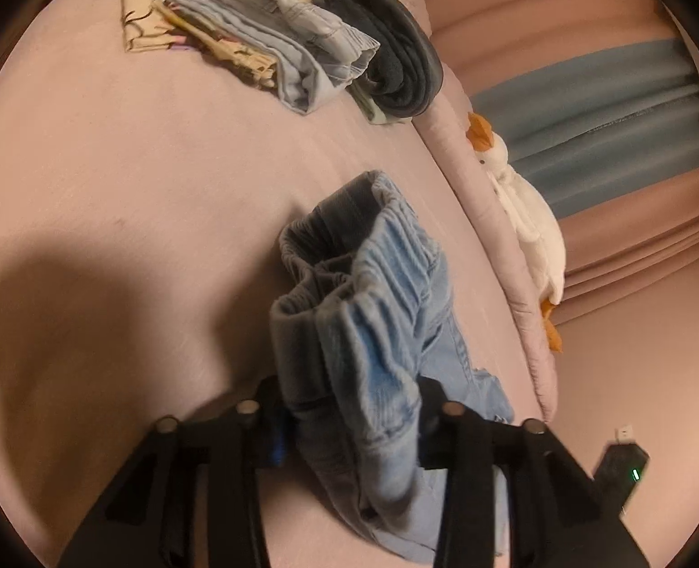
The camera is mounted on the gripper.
(1) What's the 3D distance pixel (499, 67) to pixel (557, 320) (inches)? No need to be exact.
Solution: Roughly 61 in.
(2) Depth check: is pixel (499, 67) in front of pixel (235, 360) from the camera's point of view? (yes/no)
Solution: No.
(3) Between pixel (330, 329) and pixel (296, 487), which is further from where the shot was taken?
Solution: Pixel (296, 487).
(4) Estimate the true distance between pixel (385, 89) and pixel (316, 239). Give it in inches. No need to be exact.
Solution: Roughly 9 in.
(5) If I'm looking through this camera, how far away is pixel (385, 89) (inches)? No need to be exact.
Solution: Roughly 10 in.
(6) Please estimate how far pixel (296, 487) lies from pixel (235, 360). Give it in inches. No need to be exact.
Solution: Roughly 2 in.
